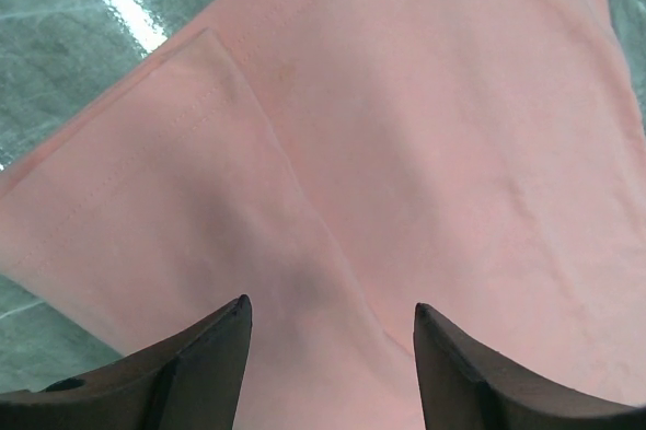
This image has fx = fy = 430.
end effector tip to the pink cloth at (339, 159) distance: 99 millimeters.
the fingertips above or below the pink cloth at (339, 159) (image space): Below.
